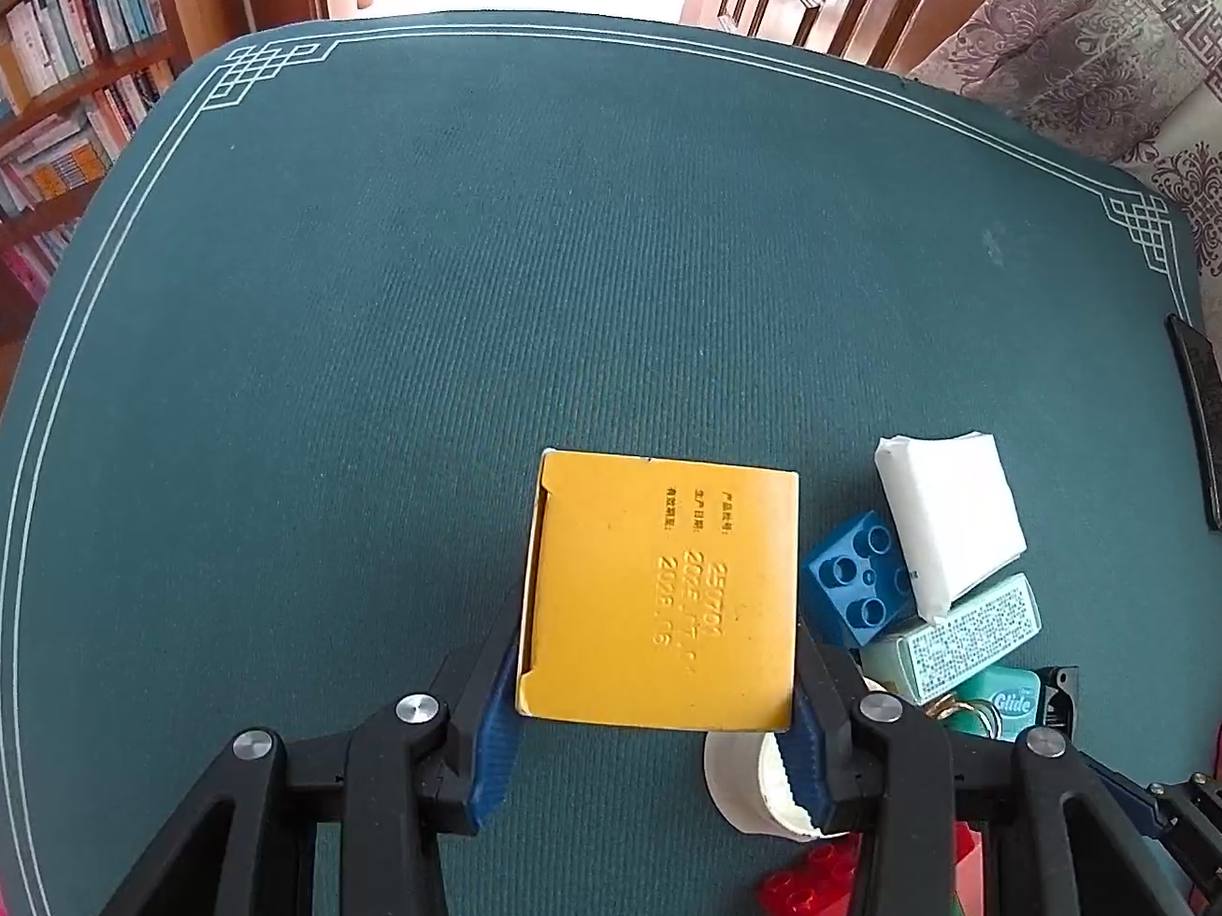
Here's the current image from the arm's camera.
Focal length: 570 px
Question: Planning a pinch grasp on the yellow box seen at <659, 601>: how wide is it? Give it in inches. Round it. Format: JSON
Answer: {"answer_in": 2}

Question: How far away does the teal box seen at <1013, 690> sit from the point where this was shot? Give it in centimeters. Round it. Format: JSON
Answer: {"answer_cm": 16}

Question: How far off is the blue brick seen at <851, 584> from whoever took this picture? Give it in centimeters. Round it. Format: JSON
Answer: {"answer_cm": 16}

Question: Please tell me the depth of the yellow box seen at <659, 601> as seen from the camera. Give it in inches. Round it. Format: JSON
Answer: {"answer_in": 4}

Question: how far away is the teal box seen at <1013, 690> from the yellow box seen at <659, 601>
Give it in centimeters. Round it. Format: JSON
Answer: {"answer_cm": 15}

